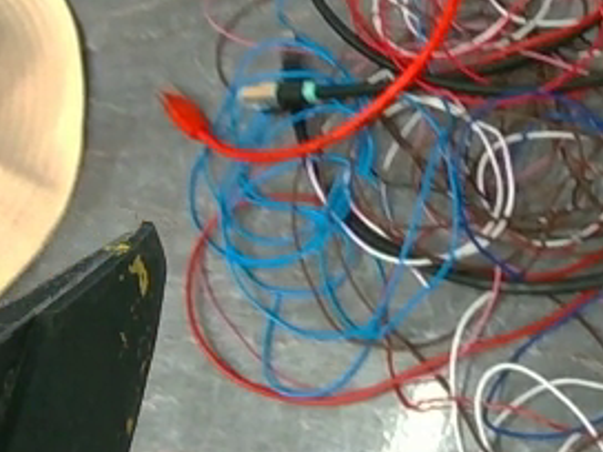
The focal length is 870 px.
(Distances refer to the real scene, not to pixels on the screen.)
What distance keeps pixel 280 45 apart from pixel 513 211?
0.508ft

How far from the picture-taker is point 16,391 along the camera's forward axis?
0.336 ft

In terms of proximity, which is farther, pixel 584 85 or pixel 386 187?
pixel 386 187

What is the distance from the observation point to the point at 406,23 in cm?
44.0

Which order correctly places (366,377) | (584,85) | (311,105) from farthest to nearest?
(311,105)
(366,377)
(584,85)

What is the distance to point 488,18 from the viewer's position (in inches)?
16.51

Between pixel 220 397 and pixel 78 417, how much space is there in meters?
0.312

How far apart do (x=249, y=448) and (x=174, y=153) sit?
164 mm

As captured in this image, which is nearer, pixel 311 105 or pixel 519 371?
pixel 519 371

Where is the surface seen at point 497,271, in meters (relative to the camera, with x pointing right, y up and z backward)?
(0.085, -0.020, -0.370)

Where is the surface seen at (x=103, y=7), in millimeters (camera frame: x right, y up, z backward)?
(-121, 135, -543)

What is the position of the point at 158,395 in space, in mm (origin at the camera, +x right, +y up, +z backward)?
(-67, -81, -441)

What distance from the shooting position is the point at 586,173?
1.239ft

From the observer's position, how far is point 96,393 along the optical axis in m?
0.126

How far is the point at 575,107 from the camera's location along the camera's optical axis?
14.96 inches

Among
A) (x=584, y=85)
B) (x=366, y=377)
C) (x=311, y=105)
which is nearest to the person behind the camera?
(x=584, y=85)

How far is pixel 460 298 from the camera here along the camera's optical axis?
38.9 cm

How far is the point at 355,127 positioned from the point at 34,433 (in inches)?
12.30

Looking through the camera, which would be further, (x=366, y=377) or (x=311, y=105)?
(x=311, y=105)

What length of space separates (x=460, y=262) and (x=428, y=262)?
15 mm

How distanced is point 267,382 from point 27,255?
16.3cm

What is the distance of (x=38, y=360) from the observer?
10.8 cm

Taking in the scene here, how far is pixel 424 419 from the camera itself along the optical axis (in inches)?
15.02
